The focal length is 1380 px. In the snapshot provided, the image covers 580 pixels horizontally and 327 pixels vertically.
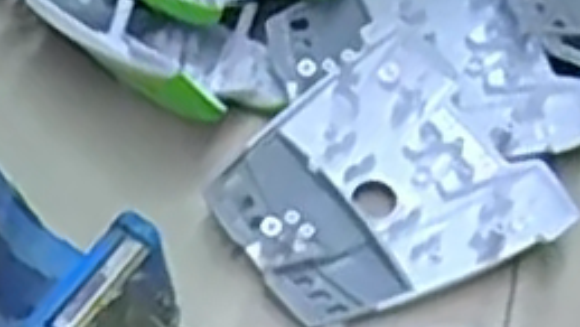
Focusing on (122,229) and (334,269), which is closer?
(122,229)

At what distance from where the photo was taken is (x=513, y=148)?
51.5 centimetres

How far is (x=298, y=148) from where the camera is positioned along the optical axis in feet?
1.629

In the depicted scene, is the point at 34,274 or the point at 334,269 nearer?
the point at 34,274

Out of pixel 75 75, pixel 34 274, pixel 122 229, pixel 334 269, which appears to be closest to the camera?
pixel 122 229

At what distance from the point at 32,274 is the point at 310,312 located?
101mm

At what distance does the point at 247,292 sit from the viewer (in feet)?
1.534

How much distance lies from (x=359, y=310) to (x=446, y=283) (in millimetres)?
32

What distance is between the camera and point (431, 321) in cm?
47.0

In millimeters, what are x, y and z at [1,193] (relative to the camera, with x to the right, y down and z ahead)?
(-86, 9, 406)

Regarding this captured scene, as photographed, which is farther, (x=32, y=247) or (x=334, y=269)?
(x=334, y=269)

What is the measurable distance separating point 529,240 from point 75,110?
17.5cm

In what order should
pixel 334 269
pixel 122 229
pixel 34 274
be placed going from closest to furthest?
1. pixel 122 229
2. pixel 34 274
3. pixel 334 269

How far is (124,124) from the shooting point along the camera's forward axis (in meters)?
0.520

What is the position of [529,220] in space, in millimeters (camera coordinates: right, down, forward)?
(82, 20, 485)

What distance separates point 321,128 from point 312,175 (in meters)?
0.019

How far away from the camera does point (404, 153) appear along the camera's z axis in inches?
19.99

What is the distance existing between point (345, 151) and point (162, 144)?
69mm

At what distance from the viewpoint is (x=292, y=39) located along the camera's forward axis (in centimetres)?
53.6

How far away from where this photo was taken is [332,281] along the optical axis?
0.471 meters

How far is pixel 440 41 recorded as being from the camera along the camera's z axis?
0.543 metres

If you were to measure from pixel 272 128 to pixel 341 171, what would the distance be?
2.9cm

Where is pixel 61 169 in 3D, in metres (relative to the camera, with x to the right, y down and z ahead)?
(-0.085, 0.002, 0.507)
